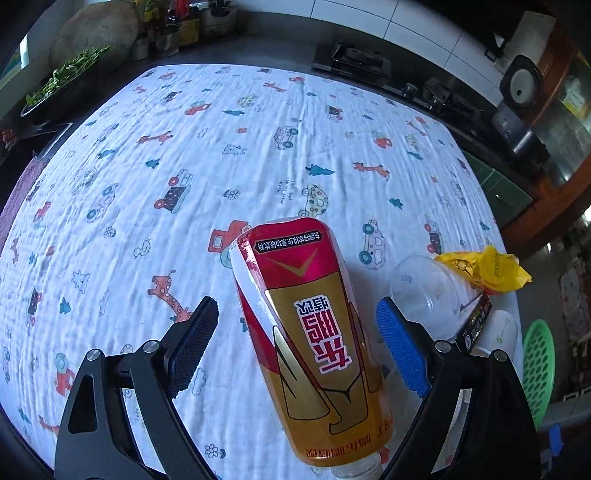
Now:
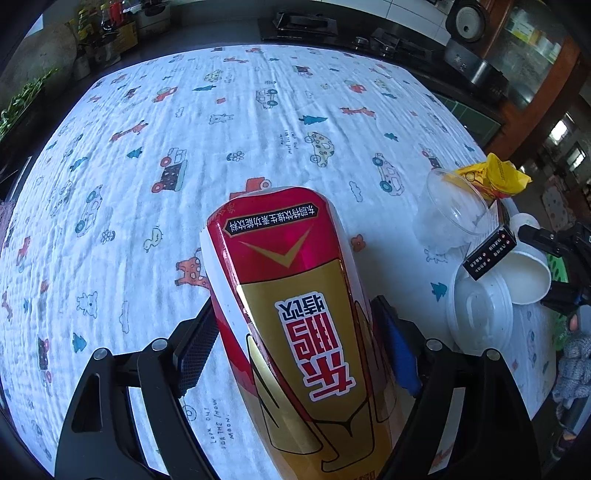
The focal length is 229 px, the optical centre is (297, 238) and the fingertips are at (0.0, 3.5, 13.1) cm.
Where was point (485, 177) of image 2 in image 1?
[475, 270]
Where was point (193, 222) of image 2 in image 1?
[176, 245]
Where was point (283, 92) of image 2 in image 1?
[303, 134]
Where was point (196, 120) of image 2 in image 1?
[213, 146]
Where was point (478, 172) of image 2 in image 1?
[470, 263]
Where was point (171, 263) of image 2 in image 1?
[150, 274]
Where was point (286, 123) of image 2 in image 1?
[292, 169]
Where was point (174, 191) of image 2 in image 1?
[171, 212]
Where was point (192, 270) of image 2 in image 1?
[163, 286]
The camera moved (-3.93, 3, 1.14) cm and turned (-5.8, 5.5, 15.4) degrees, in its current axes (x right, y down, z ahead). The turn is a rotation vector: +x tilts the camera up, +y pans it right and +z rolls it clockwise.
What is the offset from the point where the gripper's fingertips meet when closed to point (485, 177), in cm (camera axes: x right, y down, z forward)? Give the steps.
Match in image 1: (475, 270)
Lens distortion: too large to triangulate
Estimated depth ≈ 15.8 cm
Right of the camera ≈ 18.1 cm
Down from the camera ≈ -5.9 cm
Offset = (right, down, depth) - fingertips = (18.1, -5.9, 15.8) - (0.0, 3.5, 13.1) = (18.1, -9.4, 2.7) cm
Between the fingers? no
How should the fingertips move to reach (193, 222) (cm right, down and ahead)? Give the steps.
Match in image 1: (176, 245)
Lens distortion: too large to triangulate
Estimated depth ≈ 15.4 cm
Right of the camera ≈ -7.6 cm
Down from the camera ≈ -1.2 cm
Offset = (right, down, depth) - fingertips = (-7.6, -1.2, 15.4) - (0.0, 3.5, 13.1) = (-7.6, -4.7, 2.3) cm
Between the fingers? no
